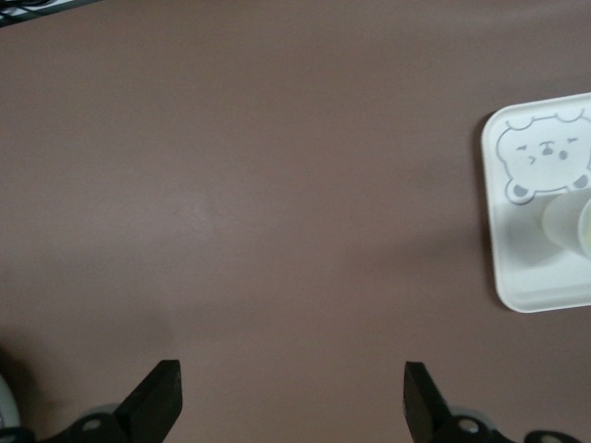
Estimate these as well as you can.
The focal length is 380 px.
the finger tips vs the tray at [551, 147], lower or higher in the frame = lower
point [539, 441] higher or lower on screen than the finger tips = lower
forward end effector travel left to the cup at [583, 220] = 174 mm
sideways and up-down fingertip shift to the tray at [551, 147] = 257 mm right, 138 mm up
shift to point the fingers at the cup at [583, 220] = 246 mm right, 64 mm up
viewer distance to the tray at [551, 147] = 395 mm
